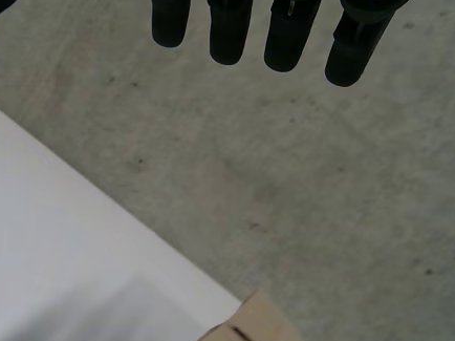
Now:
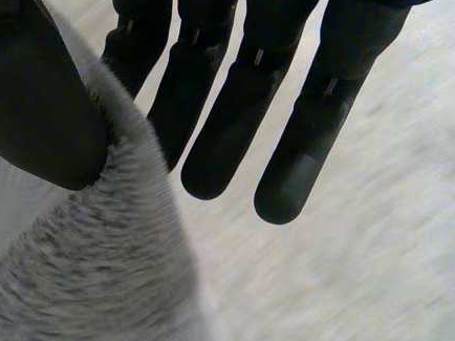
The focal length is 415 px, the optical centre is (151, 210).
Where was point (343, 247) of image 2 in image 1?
[442, 56]
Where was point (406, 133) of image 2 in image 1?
out of view
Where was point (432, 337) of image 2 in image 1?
out of view
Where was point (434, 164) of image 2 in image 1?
out of view
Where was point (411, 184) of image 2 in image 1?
out of view
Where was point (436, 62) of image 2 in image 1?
out of view
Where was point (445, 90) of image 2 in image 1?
out of view
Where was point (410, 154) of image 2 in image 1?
out of view
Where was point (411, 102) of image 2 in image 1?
out of view
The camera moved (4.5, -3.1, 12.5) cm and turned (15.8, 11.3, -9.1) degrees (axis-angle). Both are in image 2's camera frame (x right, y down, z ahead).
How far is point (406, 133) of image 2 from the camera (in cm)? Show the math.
Match in image 1: out of view, so can't triangulate
Depth by eye ≈ 52.4 cm
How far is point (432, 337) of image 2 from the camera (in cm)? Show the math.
Match in image 1: out of view, so can't triangulate
Depth by eye ≈ 48.9 cm
